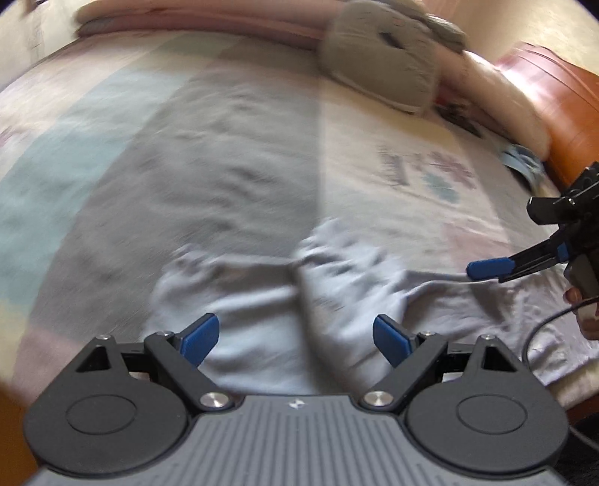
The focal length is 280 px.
1. What is the distance between the camera and point x=212, y=143? Answer in a sentence.
Point x=212, y=143 has a depth from the camera of 30.2 centimetres.
2. Are the camera and point x=352, y=42 separated by more than 90 centimetres? Reply YES or NO.
NO
3. point x=194, y=186 or point x=177, y=78 nearer to camera
Answer in a sentence.
Looking at point x=194, y=186 and point x=177, y=78, what sits nearer the lens is point x=194, y=186.
4. How far is point x=78, y=153 from where the picture was taken? Answer in a sentence.
Along the camera's viewing axis, point x=78, y=153 is 24.5 centimetres out.
5. Nearer to camera: point x=144, y=302, or point x=178, y=202? Answer in a sentence.
Between point x=144, y=302 and point x=178, y=202, the one more in the foreground is point x=144, y=302.
